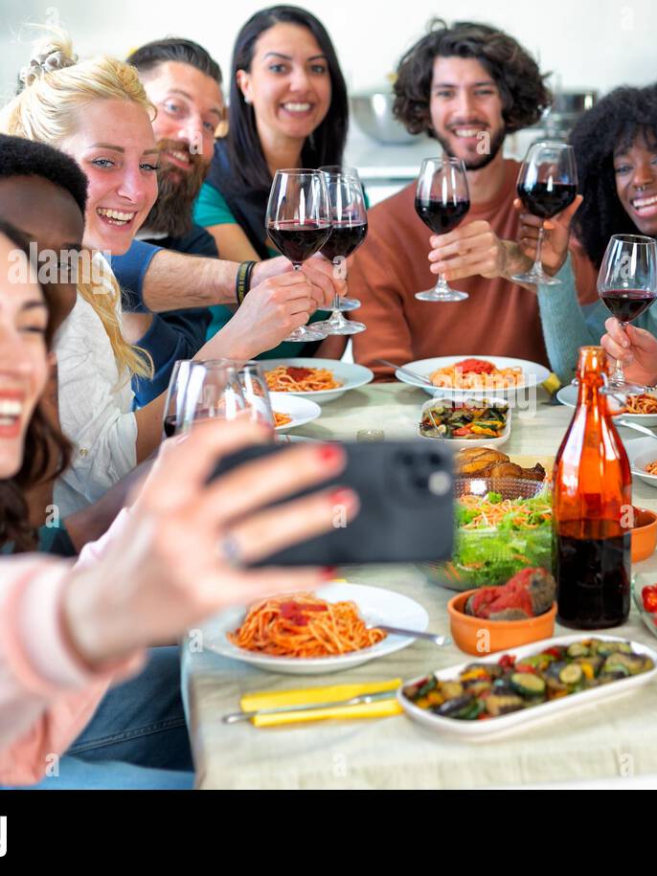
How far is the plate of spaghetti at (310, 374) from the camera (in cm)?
257.6
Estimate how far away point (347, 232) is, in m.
2.338
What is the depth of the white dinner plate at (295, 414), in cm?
234.8
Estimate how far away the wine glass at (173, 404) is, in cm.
136.0
